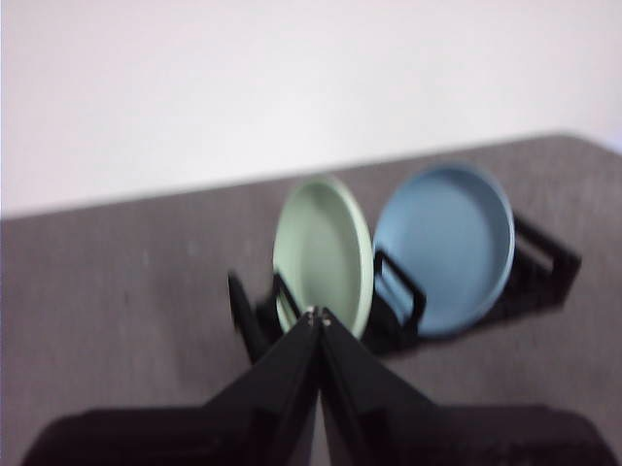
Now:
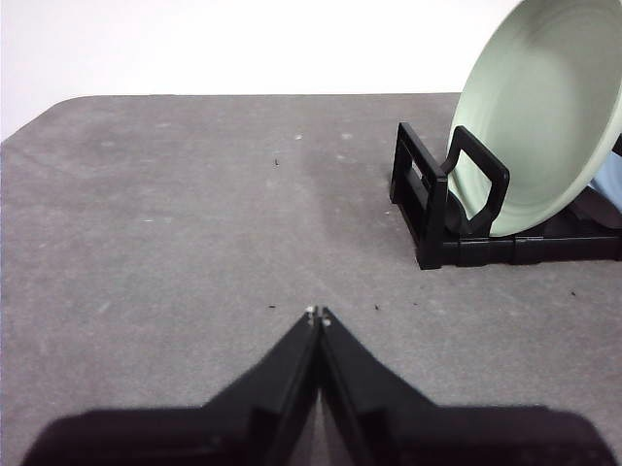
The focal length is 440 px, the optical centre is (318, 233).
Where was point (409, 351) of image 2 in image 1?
out of view
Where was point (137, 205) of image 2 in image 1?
out of view
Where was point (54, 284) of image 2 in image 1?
out of view
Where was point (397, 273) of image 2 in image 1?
hidden
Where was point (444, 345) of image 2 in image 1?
out of view
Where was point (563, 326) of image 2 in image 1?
hidden
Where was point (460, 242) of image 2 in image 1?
hidden
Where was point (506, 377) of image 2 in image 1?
out of view
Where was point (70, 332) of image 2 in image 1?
out of view
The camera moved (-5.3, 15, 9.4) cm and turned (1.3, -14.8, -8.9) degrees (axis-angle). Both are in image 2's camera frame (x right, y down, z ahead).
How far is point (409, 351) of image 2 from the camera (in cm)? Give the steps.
Match in image 1: out of view, so can't triangulate
Depth by eye: about 27.0 cm
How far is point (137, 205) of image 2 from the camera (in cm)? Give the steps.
Match in image 1: out of view, so can't triangulate
Depth by eye: about 41.1 cm
